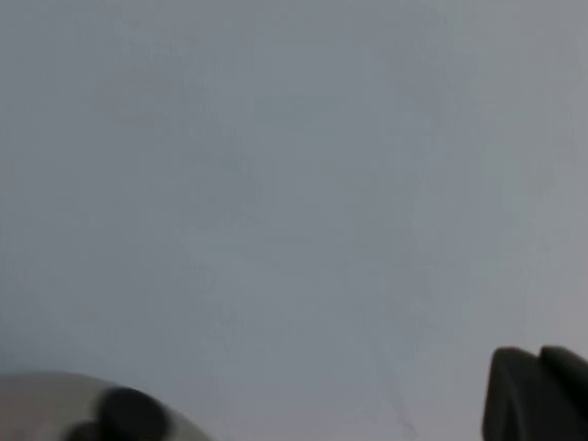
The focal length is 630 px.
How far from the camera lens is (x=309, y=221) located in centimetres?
46.7

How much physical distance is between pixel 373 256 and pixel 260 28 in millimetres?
178

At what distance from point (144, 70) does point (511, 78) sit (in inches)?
10.08

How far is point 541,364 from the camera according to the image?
108 mm

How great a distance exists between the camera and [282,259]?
480 mm

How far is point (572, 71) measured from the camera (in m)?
0.348

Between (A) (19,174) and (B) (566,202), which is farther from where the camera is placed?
(A) (19,174)

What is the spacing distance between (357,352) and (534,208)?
0.166m

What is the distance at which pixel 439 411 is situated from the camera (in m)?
0.460

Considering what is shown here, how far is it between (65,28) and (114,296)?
0.216 meters

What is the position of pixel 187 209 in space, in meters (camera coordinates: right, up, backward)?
(-0.084, 0.009, -0.493)

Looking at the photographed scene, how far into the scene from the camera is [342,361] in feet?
1.564

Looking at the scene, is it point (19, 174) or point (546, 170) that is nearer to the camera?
point (546, 170)

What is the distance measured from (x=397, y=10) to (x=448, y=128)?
3.13 inches

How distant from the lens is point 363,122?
1.382 ft

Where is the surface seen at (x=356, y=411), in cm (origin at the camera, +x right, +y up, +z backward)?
(4.8, -14.6, -48.0)

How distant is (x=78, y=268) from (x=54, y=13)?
0.669 feet

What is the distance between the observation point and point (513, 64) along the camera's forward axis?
35.9 cm

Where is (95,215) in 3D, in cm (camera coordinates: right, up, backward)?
(-16.2, 0.4, -51.2)

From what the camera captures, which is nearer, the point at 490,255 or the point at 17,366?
the point at 490,255

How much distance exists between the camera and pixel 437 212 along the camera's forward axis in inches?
16.58
